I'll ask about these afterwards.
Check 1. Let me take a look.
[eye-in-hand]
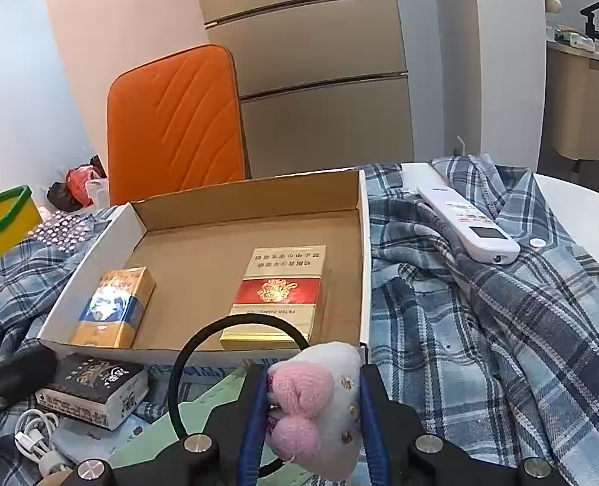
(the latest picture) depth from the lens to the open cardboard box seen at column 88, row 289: 0.279 m
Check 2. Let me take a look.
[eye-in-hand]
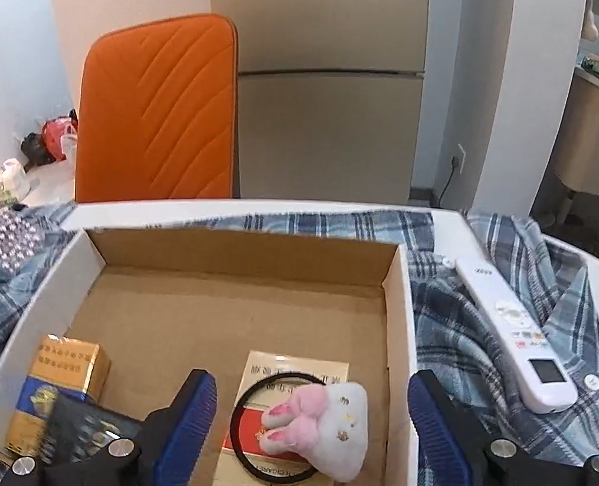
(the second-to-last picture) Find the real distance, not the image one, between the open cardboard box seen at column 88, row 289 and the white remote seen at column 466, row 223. 0.313 m
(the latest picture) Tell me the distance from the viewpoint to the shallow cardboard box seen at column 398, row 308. 0.197 m
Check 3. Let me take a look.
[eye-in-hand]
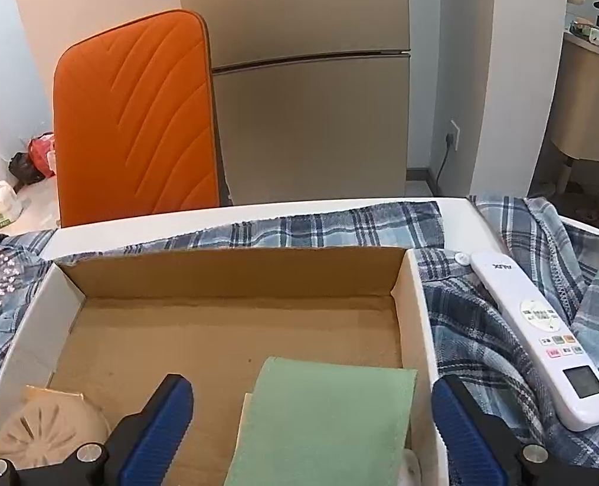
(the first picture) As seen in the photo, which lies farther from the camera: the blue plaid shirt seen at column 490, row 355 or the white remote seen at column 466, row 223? the white remote
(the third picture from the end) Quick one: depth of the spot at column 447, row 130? 1.425 m
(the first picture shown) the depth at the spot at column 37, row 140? 2.401 m
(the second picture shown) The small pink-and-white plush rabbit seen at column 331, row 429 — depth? 0.131 m
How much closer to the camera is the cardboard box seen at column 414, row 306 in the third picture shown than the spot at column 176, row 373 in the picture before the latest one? 0.037 m
